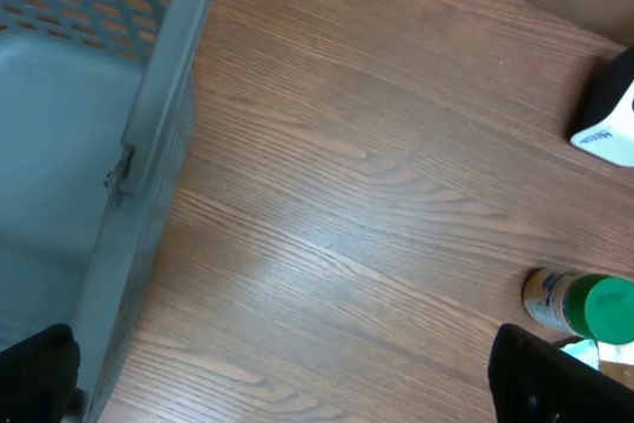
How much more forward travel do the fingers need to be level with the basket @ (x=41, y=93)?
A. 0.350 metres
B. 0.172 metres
A. 0.350 metres

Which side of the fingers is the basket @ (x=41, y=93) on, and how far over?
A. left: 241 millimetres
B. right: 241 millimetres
A. left: 241 millimetres

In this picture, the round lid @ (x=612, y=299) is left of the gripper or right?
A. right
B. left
A. right

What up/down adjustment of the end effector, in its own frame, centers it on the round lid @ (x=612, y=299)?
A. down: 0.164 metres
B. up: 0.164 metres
A. down: 0.164 metres

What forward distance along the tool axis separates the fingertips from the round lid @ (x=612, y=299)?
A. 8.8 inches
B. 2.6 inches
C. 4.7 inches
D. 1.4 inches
A. 8.8 inches

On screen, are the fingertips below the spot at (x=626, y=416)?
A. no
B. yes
A. no

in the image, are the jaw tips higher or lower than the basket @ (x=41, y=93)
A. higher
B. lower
B. lower

